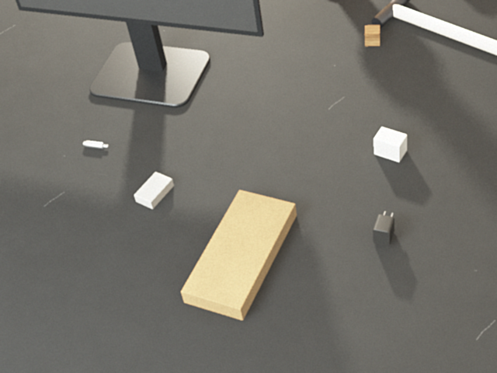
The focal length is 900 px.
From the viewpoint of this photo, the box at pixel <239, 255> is 1.47 m away.
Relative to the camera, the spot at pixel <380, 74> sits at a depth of 1.77 m.
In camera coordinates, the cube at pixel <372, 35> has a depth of 1.81 m.
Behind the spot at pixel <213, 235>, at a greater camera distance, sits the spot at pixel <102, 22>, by 0.50 m.
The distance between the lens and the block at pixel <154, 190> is 1.60 m.
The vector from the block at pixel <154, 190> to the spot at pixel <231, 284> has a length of 0.27 m.
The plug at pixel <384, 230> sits 1.45 m from the camera.
